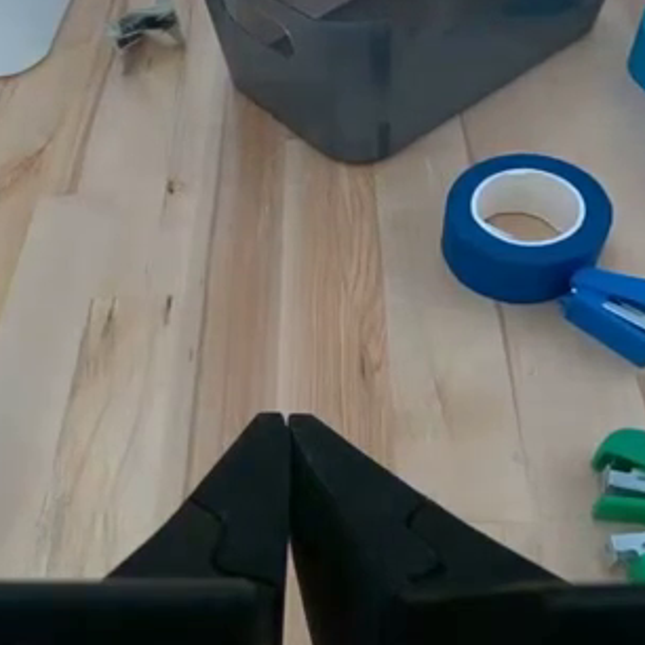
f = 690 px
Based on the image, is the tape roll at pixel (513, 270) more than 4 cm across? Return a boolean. True
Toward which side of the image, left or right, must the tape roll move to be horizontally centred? Left.
